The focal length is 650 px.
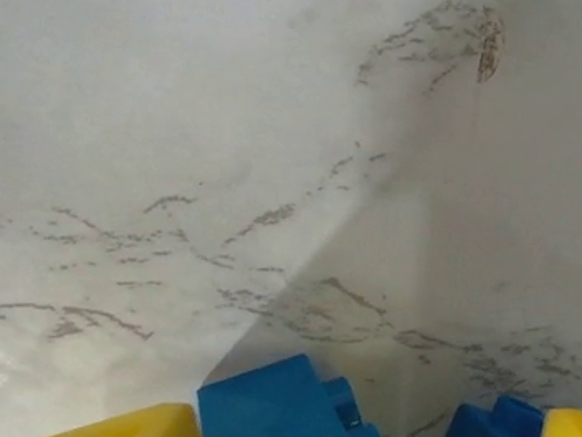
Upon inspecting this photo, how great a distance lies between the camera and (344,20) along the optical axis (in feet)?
0.332

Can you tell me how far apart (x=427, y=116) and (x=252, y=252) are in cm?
3.7

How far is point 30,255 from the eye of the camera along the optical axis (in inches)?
3.93

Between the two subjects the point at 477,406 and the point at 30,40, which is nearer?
the point at 30,40

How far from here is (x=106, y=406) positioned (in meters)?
0.106

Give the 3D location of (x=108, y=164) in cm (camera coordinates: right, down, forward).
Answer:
(-2.7, -0.8, 9.9)

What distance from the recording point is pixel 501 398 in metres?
0.116

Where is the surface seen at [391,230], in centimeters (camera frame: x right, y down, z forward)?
(1.7, 0.2, 10.9)

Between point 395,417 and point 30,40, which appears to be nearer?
point 30,40

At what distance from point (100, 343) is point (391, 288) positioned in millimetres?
48

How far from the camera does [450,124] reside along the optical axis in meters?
0.107

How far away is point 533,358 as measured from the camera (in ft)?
0.392

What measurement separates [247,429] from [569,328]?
67mm

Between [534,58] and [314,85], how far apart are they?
1.53 inches

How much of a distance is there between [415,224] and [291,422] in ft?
0.130

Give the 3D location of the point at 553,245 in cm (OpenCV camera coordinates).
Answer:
(4.9, 0.5, 11.6)

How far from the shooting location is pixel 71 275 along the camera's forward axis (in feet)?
0.333

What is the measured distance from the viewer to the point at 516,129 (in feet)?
0.360

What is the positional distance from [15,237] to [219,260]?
30mm

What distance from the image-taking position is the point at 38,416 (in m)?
0.105

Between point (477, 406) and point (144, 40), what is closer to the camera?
point (144, 40)
